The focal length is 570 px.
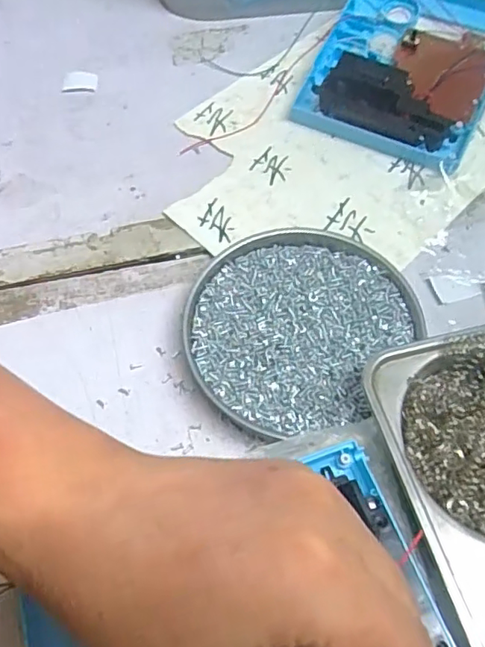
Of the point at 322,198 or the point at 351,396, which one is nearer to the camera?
the point at 351,396

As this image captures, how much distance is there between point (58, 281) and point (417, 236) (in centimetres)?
24.2

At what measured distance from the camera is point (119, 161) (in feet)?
1.374

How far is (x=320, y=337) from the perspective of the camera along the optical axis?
342 mm

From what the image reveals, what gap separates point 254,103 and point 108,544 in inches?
14.98

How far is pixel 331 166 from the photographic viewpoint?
414 millimetres

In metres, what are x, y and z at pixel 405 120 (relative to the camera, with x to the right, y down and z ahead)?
(0.117, -0.146, 0.403)

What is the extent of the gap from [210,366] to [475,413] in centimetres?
14.3

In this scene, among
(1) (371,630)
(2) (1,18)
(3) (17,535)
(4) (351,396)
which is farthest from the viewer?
(2) (1,18)

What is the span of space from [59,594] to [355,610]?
82 millimetres

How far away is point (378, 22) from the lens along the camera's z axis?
46.2cm

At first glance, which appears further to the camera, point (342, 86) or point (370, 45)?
point (370, 45)

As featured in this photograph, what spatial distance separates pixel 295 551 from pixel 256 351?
195 mm

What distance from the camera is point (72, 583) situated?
158 mm

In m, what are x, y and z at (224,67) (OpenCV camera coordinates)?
(-0.016, -0.219, 0.479)

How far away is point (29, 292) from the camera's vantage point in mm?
364

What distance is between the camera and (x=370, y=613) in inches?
5.84

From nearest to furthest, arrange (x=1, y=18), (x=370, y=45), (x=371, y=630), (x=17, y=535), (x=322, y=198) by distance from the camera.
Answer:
(x=371, y=630) < (x=17, y=535) < (x=322, y=198) < (x=370, y=45) < (x=1, y=18)

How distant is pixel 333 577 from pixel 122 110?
406mm

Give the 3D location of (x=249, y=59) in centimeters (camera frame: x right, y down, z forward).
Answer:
(0.6, -23.0, 48.6)

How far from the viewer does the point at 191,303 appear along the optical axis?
1.111ft

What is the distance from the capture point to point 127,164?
1.368 ft

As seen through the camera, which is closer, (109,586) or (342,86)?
(109,586)
